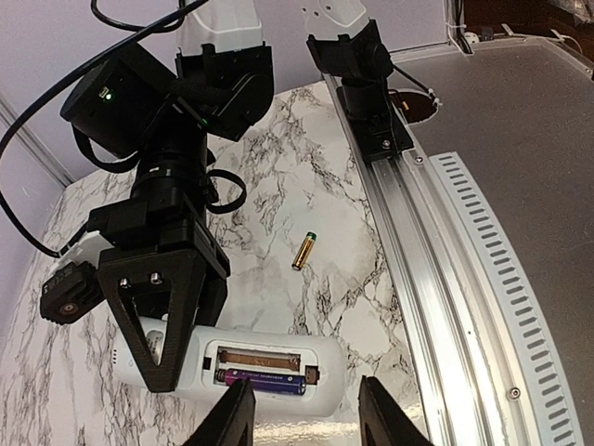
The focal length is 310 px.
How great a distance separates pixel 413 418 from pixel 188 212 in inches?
8.75

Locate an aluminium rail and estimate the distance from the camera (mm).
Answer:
(445, 279), 267 mm

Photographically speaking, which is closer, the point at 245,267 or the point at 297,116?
the point at 245,267

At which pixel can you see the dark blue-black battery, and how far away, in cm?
(263, 380), 14.6 cm

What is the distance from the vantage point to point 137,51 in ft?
0.53

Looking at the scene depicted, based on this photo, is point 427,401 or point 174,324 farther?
point 427,401

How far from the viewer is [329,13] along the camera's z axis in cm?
28.0

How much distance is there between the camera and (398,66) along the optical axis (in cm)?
50.9

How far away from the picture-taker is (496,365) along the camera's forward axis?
0.679 ft

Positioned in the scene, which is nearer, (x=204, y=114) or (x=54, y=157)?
(x=204, y=114)

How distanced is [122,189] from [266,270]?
392 millimetres

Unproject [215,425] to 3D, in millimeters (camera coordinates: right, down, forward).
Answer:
(-21, 48, 64)

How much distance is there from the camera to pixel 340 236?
330mm

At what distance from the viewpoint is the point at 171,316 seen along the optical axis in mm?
152

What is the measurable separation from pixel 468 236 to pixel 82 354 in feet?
1.63

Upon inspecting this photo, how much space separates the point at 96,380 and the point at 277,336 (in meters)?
0.31

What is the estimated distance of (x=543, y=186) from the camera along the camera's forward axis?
0.934 feet

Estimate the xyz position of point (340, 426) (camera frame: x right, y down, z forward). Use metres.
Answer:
(0.030, 0.159, 0.219)

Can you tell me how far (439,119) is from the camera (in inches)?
15.56
